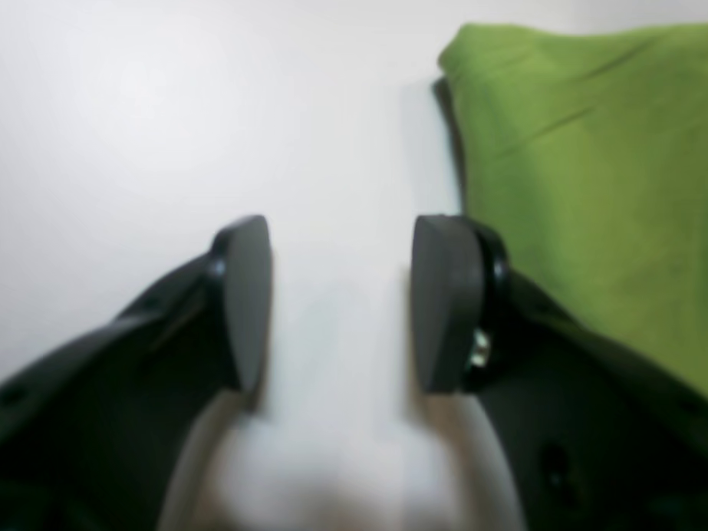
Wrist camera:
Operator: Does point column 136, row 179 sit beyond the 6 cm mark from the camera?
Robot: Yep.
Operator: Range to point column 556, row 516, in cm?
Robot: Around 7.2 cm.
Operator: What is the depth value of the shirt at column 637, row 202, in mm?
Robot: Around 143 mm.
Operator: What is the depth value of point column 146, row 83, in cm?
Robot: Around 11.4 cm.
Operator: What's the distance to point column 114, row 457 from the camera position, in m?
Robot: Around 0.063 m.
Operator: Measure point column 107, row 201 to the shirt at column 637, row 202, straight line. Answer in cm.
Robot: Around 16.6 cm.
